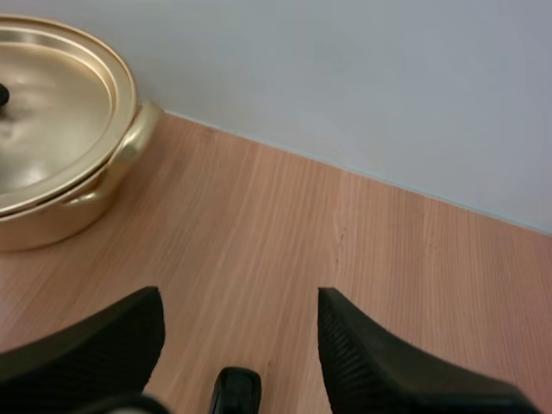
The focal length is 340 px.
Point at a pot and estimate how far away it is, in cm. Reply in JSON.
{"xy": [73, 133], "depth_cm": 20.2}
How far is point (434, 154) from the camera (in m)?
0.284
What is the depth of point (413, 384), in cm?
5.9
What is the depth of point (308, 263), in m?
0.264
